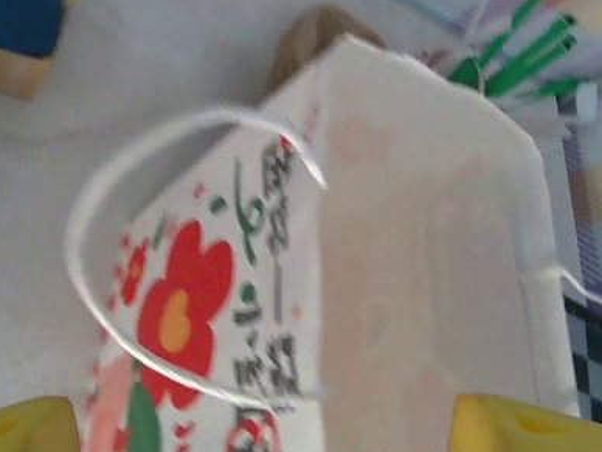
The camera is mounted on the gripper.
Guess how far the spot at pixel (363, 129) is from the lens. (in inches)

11.9 inches

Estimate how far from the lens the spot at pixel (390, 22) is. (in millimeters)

724 millimeters

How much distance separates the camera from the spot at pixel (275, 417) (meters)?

0.209 meters

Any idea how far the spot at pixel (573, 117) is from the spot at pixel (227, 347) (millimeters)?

328 millimeters

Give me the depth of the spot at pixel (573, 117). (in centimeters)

45.5 centimeters

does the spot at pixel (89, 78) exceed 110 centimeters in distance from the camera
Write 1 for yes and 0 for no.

0

